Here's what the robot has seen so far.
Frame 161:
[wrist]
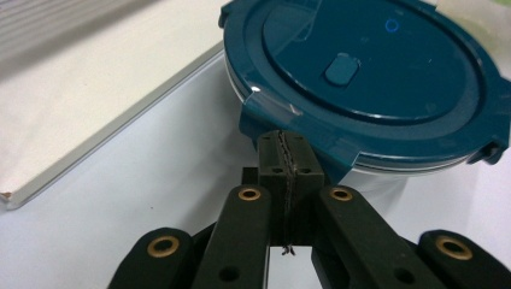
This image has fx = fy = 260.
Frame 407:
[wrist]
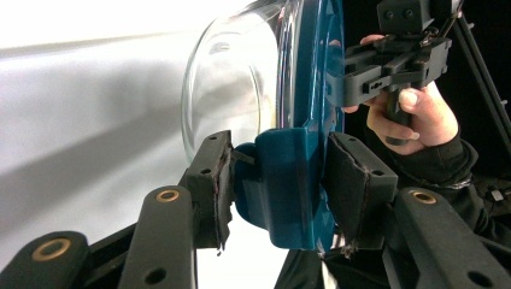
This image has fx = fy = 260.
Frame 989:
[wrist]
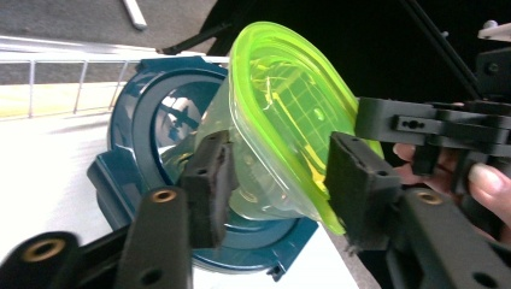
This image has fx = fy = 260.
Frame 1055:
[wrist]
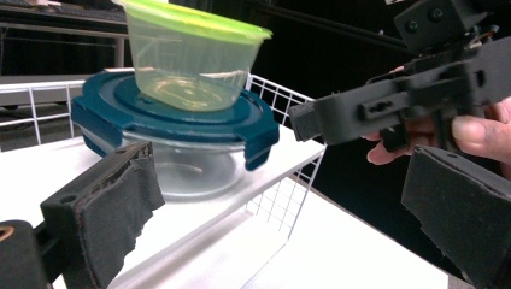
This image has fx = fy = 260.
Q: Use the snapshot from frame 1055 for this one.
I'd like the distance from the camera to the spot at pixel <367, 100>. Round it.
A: 0.14 metres.
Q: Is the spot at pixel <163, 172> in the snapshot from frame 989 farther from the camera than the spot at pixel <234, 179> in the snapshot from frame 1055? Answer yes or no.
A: No.
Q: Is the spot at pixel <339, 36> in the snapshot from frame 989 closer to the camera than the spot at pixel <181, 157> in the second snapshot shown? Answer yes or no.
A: No.
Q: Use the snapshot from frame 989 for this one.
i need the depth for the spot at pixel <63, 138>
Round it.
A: 0.18 metres.
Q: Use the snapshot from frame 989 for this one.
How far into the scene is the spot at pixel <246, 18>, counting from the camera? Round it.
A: 1.40 metres.
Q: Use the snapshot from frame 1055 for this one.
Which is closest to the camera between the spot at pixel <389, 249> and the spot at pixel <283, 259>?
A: The spot at pixel <283, 259>.
